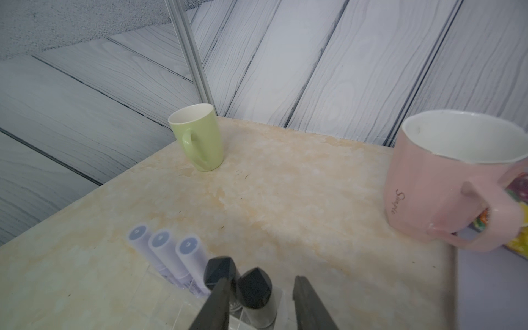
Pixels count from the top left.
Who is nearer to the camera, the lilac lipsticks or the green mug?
the lilac lipsticks
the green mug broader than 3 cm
yes
